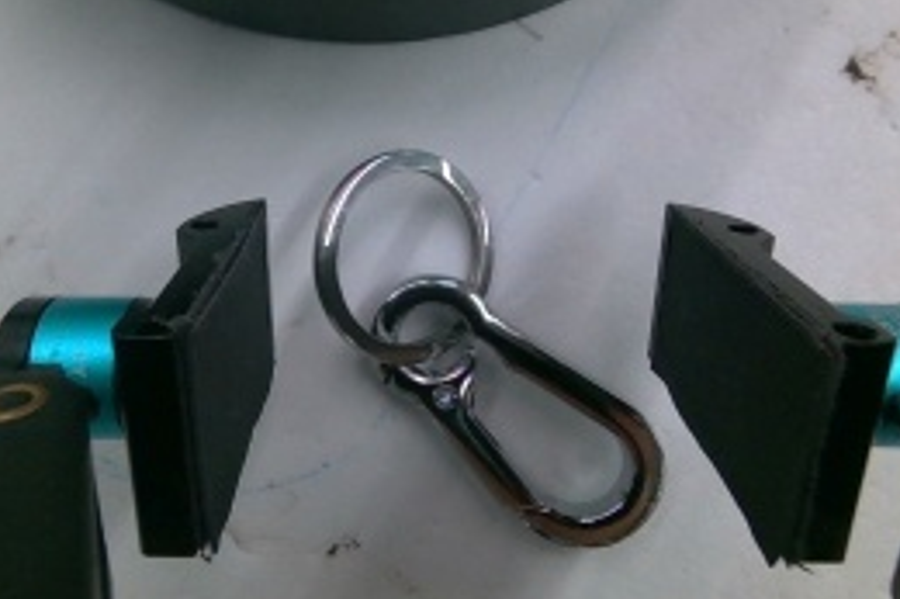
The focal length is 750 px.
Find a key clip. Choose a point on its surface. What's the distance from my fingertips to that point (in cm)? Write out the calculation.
Where the fingertips would meet: pixel (455, 271), depth ≈ 11.4 cm
Key clip: pixel (430, 365), depth ≈ 11.1 cm
Forward = object depth - fingertip depth = 11.1 - 11.4 = -0.3 cm
Right of the fingertips ≈ -0.4 cm
Down from the fingertips ≈ 1.4 cm
Total distance = √(forward² + right² + down²) = √((-0.3)² + (-0.4)² + 1.4²) = 1.5 cm
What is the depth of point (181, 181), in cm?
11.3
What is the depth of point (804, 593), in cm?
11.6
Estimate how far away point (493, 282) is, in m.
0.12
